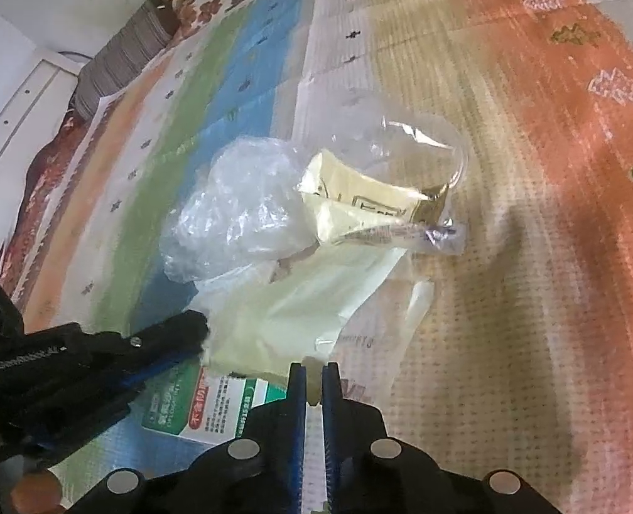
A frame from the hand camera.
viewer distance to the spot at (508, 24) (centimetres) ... 24.7
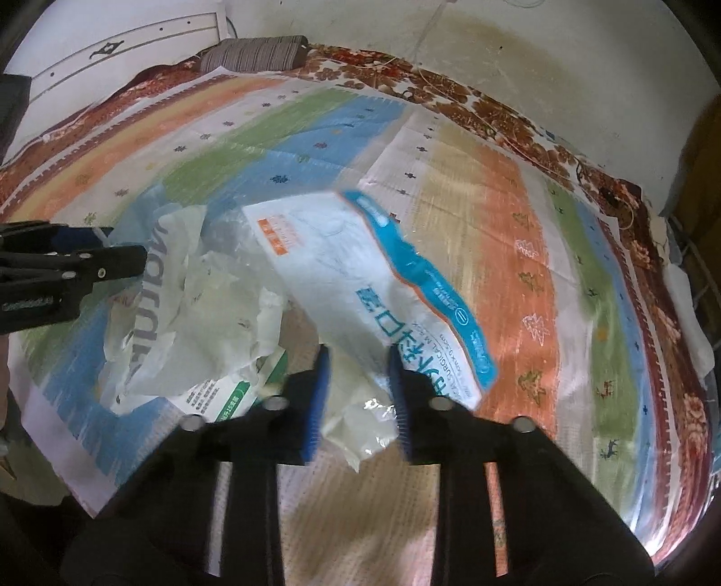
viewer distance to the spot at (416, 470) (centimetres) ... 15.4
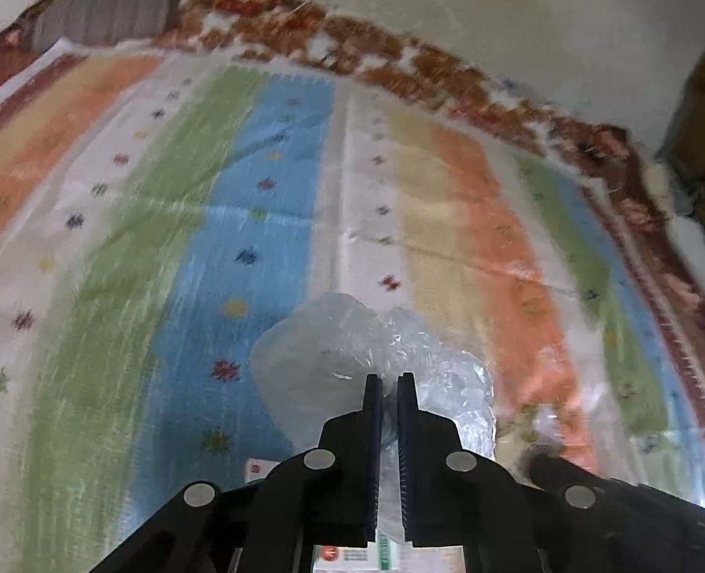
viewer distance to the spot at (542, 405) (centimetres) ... 34.5
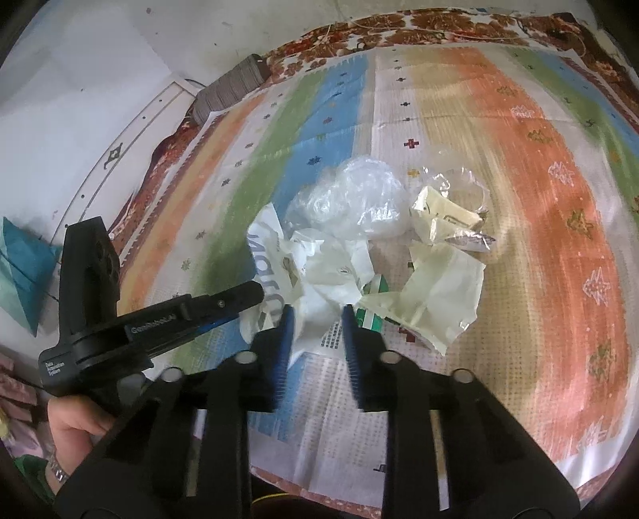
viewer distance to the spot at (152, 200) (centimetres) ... 65.6
